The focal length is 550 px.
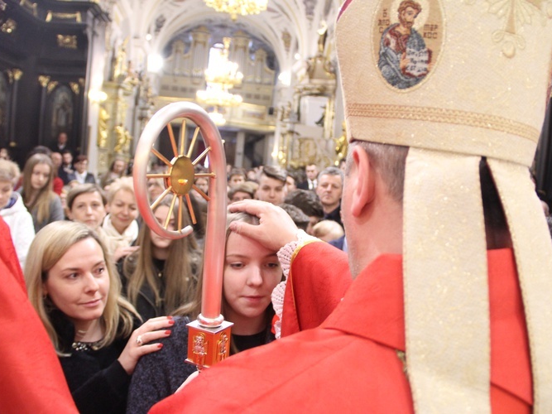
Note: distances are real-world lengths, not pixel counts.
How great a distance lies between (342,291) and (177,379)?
72 centimetres

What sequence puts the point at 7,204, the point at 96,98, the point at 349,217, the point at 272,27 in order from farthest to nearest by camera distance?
the point at 272,27 > the point at 96,98 > the point at 7,204 > the point at 349,217

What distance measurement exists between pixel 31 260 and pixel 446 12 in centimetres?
196

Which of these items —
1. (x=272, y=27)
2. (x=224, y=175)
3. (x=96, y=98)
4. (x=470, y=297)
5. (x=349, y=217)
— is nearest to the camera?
(x=470, y=297)

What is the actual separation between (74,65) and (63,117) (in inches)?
53.0

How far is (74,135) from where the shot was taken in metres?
14.1

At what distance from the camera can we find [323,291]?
1.50 meters

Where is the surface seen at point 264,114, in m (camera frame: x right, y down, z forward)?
(-0.65, -5.19, 30.80)

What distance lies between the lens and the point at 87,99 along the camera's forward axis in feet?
46.5

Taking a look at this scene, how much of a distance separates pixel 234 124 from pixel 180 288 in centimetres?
2715

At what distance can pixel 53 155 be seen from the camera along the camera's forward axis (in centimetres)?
1026

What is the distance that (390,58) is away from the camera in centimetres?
103

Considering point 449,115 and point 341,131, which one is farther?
point 341,131

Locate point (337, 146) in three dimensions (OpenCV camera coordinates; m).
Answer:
(1.39, -1.36, 12.39)

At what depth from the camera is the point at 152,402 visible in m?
1.83

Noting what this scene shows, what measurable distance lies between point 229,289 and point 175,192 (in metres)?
0.82

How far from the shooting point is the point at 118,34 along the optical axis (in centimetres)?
1838

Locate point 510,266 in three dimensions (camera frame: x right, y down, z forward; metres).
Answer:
(0.40, 0.10, 0.94)

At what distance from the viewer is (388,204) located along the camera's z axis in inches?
39.4

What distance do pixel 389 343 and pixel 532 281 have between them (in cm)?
27

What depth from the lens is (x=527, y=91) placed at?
1012 mm

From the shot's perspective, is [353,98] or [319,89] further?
[319,89]

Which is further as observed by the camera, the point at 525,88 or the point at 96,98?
the point at 96,98
